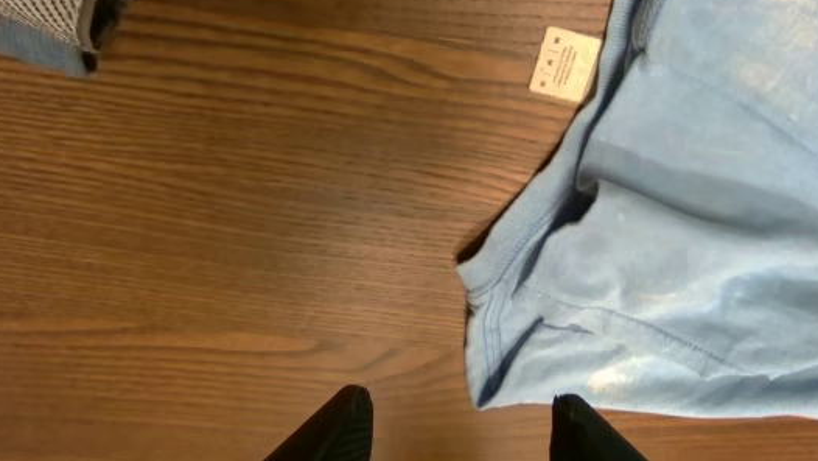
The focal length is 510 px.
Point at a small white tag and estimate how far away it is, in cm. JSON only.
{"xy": [568, 50], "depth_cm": 20.2}
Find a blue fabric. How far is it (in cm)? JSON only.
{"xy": [709, 276], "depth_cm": 25.9}
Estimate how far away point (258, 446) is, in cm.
32.0
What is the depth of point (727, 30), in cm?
19.8
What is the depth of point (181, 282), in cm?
25.5
